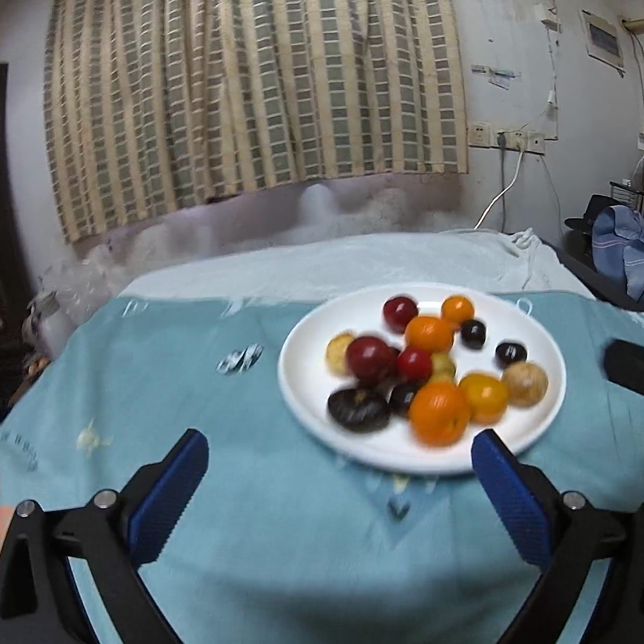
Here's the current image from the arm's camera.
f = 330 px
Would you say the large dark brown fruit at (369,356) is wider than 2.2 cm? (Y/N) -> Y
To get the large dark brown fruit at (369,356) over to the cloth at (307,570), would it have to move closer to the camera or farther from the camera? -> closer
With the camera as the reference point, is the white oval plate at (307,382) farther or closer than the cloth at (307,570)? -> farther
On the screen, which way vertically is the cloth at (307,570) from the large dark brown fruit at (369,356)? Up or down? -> down
